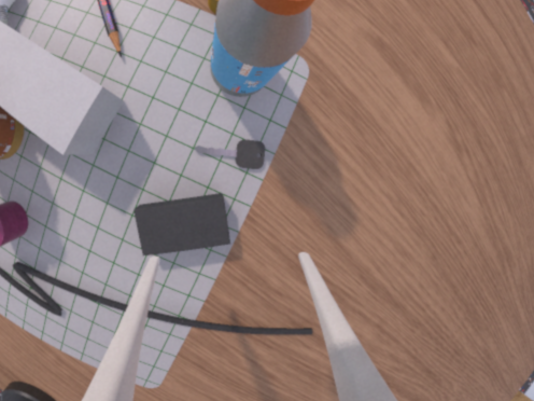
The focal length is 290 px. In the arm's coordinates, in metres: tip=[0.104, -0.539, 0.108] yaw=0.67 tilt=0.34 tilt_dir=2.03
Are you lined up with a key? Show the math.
Key: at (241, 153)
Going straight down, the gripper lands at: (220, 227)
Gap right in the image ≈ 0.019 m
Gap up in the image ≈ 0.053 m
Image right, in the arm's axes = (cos(yaw), sin(yaw)) = (cos(0.67), sin(0.67)) = (0.784, 0.621)
Image up, in the arm's axes = (-sin(yaw), cos(yaw)) = (-0.621, 0.784)
Move = gap right × image right + gap up × image up = 0.019 × (0.784, 0.621) + 0.053 × (-0.621, 0.784) = (-0.018, 0.053) m
Target = tip + move = (0.104, -0.539) + (-0.018, 0.053) = (0.086, -0.486) m
Length of the move = √((-0.018)² + 0.053²) = 0.056 m
Lined up (within 0.02 m)? 0.056 ≥ 0.02, so no
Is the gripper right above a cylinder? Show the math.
Cylinder: at (0, 224)
Going straight down, the gripper lands at: (220, 227)
Gap right in the image ≈ -0.174 m
Gap up in the image ≈ 0.004 m
Image right, in the arm's axes = (cos(yaw), sin(yaw)) = (cos(0.67), sin(0.67)) = (0.784, 0.621)
Image up, in the arm's axes = (-sin(yaw), cos(yaw)) = (-0.621, 0.784)
Move = gap right × image right + gap up × image up = -0.174 × (0.784, 0.621) + 0.004 × (-0.621, 0.784) = (-0.139, -0.105) m
Target = tip + move = (0.104, -0.539) + (-0.139, -0.105) = (-0.035, -0.644) m
Length of the move = √((-0.139)² + (-0.105)²) = 0.174 m
Lined up (within 0.02 m)? 0.174 ≥ 0.02, so no
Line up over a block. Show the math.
Block: at (43, 92)
Going straight down, the gripper lands at: (220, 227)
Gap right in the image ≈ -0.118 m
Gap up in the image ≈ 0.097 m
Image right, in the arm's axes = (cos(yaw), sin(yaw)) = (cos(0.67), sin(0.67)) = (0.784, 0.621)
Image up, in the arm's axes = (-sin(yaw), cos(yaw)) = (-0.621, 0.784)
Move = gap right × image right + gap up × image up = -0.118 × (0.784, 0.621) + 0.097 × (-0.621, 0.784) = (-0.153, 0.003) m
Target = tip + move = (0.104, -0.539) + (-0.153, 0.003) = (-0.049, -0.536) m
Length of the move = √((-0.153)² + 0.003²) = 0.153 m
Lined up before moving (within 0.02 m)? 0.153 ≥ 0.02, so no
